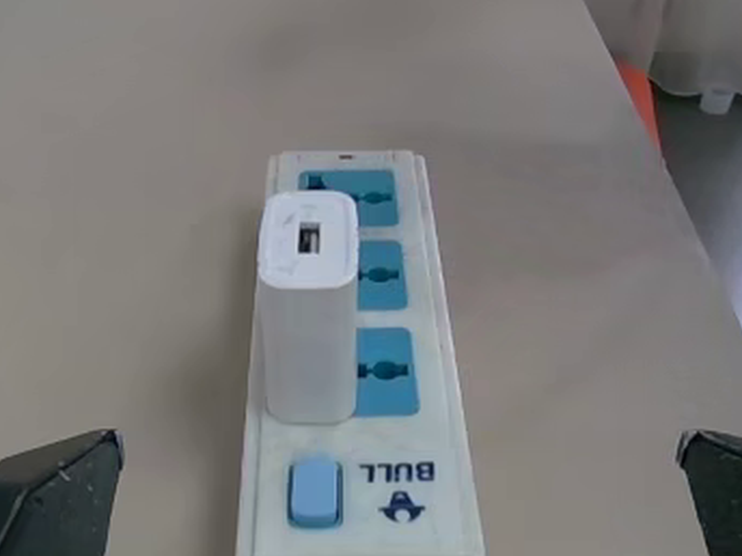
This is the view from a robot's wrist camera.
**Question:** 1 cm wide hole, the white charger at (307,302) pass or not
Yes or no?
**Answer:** no

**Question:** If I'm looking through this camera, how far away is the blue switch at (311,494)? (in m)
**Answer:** Somewhere near 0.200 m.

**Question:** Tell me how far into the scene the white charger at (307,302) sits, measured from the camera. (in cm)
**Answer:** 19.0 cm.

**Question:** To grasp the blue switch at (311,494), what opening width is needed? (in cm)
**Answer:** roughly 1.3 cm

